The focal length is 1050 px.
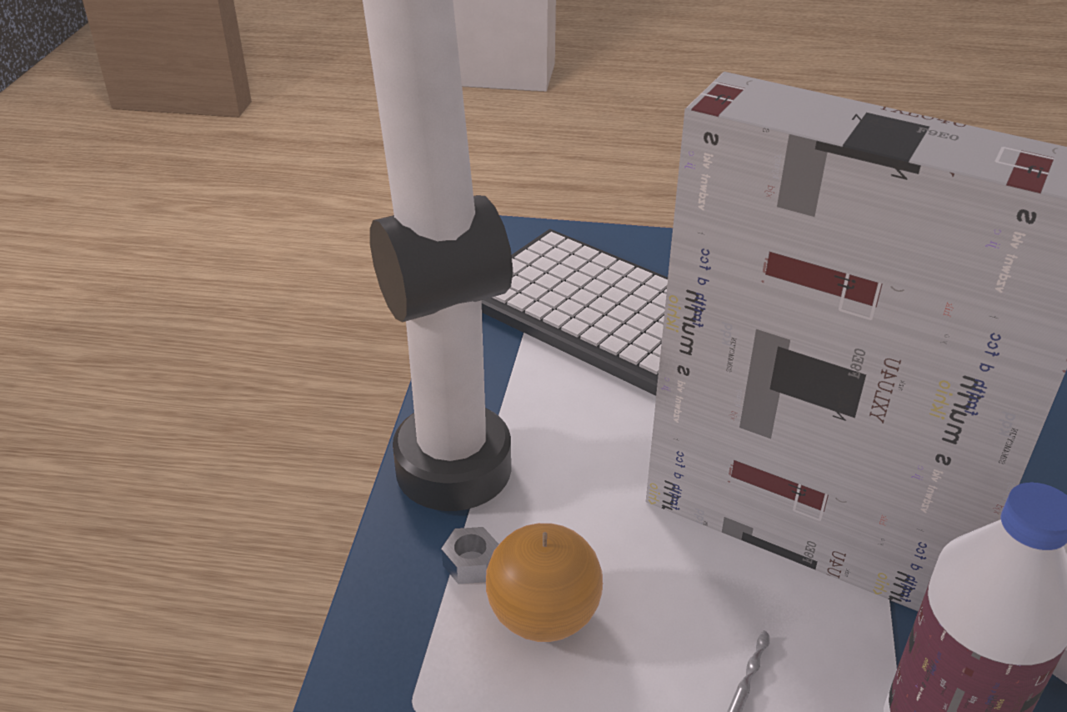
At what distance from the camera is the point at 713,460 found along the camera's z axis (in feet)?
2.20

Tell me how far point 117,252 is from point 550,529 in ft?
5.76

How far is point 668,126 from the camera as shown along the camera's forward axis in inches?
101.13

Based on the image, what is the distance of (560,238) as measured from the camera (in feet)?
3.15

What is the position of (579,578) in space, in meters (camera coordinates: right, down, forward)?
(0.027, 0.128, 0.602)

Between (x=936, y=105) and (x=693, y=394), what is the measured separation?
91.19 inches

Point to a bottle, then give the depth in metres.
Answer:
(991, 614), 0.488 metres

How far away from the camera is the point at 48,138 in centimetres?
250.9

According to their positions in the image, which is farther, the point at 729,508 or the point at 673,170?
the point at 673,170

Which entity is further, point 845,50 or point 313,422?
point 845,50

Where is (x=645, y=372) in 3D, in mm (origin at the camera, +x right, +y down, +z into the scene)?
(87, 13, 813)

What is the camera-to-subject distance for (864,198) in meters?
0.52

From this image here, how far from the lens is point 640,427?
78.4 cm

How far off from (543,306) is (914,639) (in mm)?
424

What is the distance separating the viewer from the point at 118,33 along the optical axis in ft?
8.20

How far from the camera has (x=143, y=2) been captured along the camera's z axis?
244.2cm

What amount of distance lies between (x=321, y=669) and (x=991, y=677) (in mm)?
367

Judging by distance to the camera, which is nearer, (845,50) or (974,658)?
(974,658)
